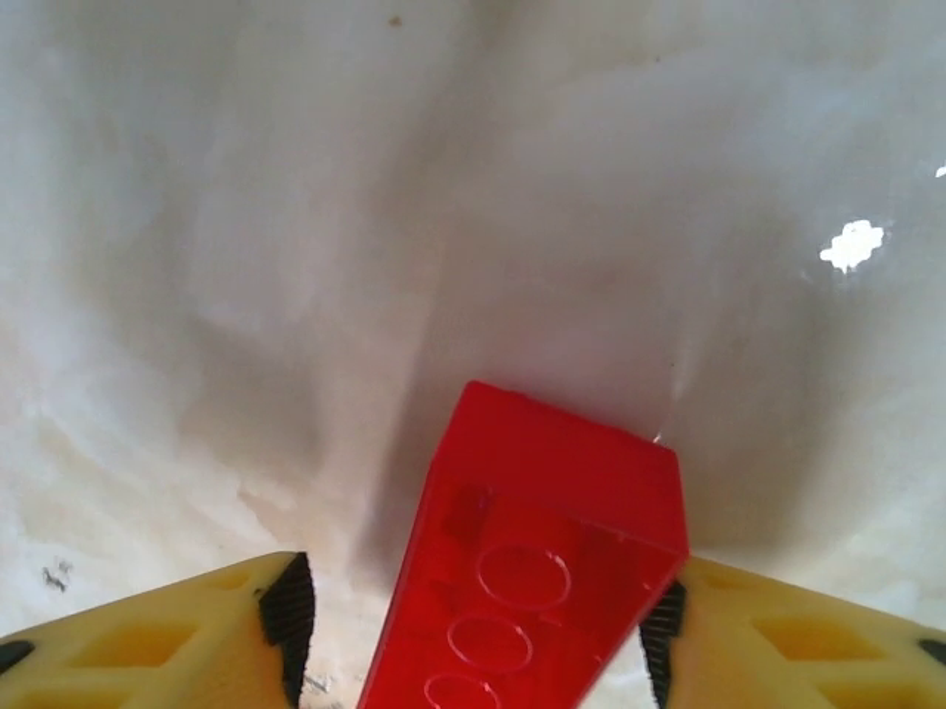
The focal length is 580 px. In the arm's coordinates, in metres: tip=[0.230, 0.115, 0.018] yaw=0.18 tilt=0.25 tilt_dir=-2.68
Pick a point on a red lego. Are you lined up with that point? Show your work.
Red lego: at (547, 547)
Going straight down, the gripper lands at: (477, 580)
Gap right in the picture ≈ 0.012 m
Gap up in the picture ≈ 0.022 m
Picture right, in the arm's axes = (cos(yaw), sin(yaw)) = (cos(0.18), sin(0.18)) = (0.984, 0.179)
Picture up, in the arm's axes = (-sin(yaw), cos(yaw)) = (-0.179, 0.984)
Move = gap right · picture right + gap up · picture up = 0.012 · (0.984, 0.179) + 0.022 · (-0.179, 0.984) = (0.008, 0.024) m
Goal = tip + move = (0.230, 0.115) + (0.008, 0.024) = (0.238, 0.139) m
Length of the move = √(0.008² + 0.024²) = 0.025 m
Lined up (within 0.02 m)? 0.025 ≥ 0.02, so no
